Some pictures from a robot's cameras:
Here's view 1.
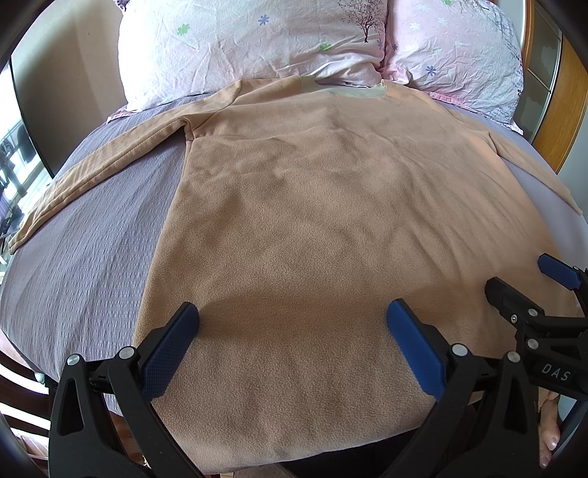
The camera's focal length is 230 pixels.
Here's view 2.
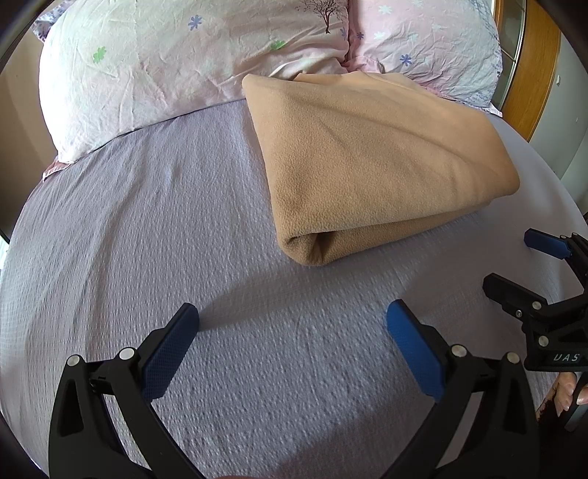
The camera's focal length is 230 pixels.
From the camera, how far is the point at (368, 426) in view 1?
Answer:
7.4 centimetres
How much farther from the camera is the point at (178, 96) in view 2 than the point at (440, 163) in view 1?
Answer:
3.2 centimetres
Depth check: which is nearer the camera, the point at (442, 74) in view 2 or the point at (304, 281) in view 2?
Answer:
the point at (304, 281) in view 2
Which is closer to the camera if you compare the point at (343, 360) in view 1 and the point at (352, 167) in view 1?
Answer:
the point at (343, 360) in view 1
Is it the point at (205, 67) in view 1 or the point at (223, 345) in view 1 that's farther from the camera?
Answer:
the point at (205, 67) in view 1
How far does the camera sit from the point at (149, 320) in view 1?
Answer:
10.3 centimetres
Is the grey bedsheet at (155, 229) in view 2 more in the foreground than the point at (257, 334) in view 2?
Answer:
no
